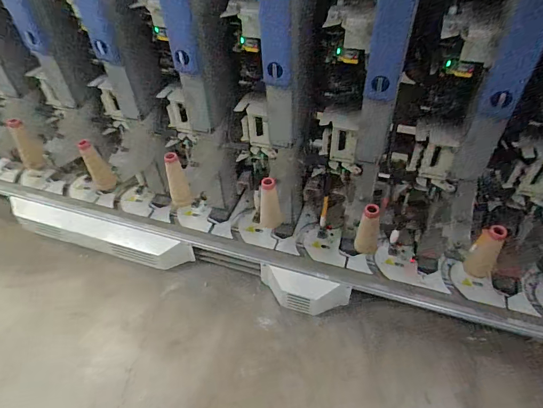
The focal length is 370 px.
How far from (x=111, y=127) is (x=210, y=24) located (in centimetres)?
65.6

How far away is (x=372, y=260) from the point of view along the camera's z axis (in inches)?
58.14

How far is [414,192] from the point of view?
127.6 centimetres

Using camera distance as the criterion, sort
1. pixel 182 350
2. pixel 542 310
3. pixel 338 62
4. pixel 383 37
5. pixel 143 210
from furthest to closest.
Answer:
pixel 143 210 → pixel 182 350 → pixel 542 310 → pixel 338 62 → pixel 383 37

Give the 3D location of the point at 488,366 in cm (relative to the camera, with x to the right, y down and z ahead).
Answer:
(80.9, 60.2, 136.3)

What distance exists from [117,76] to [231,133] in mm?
454

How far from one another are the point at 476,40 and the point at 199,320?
1429mm

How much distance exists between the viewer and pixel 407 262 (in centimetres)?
145.0

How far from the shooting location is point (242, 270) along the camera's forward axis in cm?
164.5

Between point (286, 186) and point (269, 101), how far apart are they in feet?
1.22

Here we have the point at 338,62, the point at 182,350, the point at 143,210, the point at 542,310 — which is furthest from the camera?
the point at 143,210

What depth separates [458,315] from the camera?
4.704ft

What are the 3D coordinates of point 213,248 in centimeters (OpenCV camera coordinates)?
(-26.7, 20.1, 167.4)

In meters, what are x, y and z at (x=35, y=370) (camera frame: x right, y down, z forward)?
(-0.930, 0.657, 1.444)

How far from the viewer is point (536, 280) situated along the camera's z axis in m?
1.21

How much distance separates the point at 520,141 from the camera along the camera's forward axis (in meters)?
1.04

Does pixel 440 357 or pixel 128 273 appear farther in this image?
pixel 128 273

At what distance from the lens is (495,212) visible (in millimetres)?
1174

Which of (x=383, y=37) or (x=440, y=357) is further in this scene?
(x=440, y=357)

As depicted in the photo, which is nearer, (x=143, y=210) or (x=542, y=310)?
(x=542, y=310)

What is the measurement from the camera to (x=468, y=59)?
2.970ft

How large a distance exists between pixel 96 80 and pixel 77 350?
107.4 centimetres

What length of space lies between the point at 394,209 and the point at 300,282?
0.49 m
